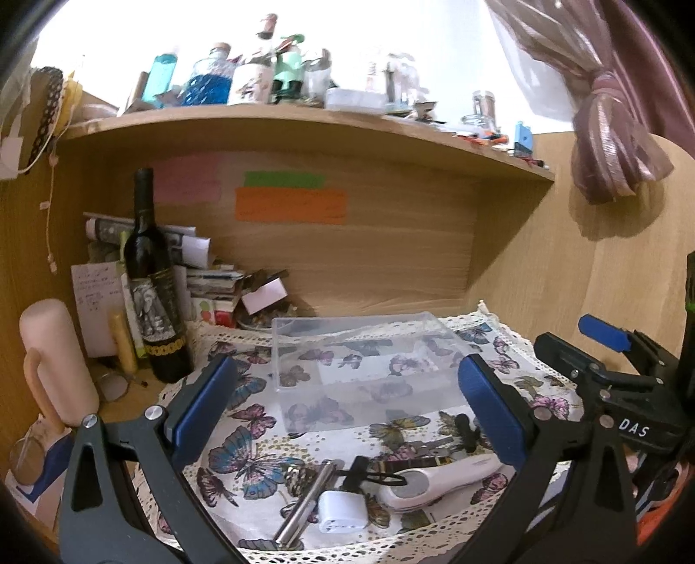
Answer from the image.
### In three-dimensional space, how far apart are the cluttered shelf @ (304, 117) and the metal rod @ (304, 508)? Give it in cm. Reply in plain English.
36.7 centimeters or so.

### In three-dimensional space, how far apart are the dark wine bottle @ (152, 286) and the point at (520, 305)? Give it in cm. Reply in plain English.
60.5 centimeters or so.

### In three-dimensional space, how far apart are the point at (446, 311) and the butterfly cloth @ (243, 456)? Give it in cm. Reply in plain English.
55.1 centimeters or so.

